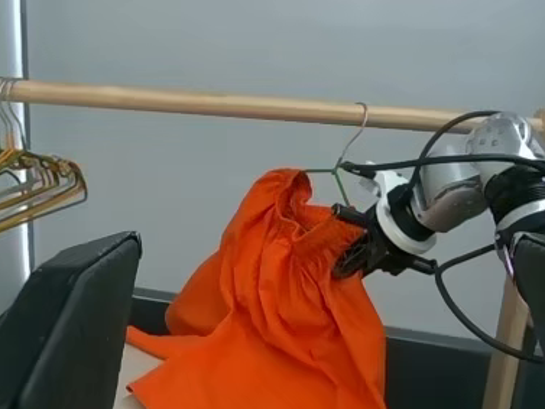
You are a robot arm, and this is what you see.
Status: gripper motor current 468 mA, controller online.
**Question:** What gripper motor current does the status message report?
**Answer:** 468 mA

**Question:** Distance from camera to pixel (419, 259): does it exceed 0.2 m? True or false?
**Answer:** True

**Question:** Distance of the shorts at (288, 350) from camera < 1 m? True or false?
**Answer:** True

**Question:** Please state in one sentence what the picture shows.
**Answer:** A robotic arm is holding an orange garment near a hanger on a wooden rail.

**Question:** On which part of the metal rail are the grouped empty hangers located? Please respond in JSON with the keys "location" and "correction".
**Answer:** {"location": "the left end of the rail", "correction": "The rail is made of wood, not metal."}

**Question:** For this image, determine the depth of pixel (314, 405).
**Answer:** I'd estimate 0.586 m.

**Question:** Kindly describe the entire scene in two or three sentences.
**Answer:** A horizontal wooden rail runs across the view in front of a plain pale grey background, with several wire hangers grouped at the left. Towards the centre and right, a robotic arm with a black gripper and trailing black cables holds a piece of orange fabric beside a hanger. Dark gripper parts are visible at the lower left.

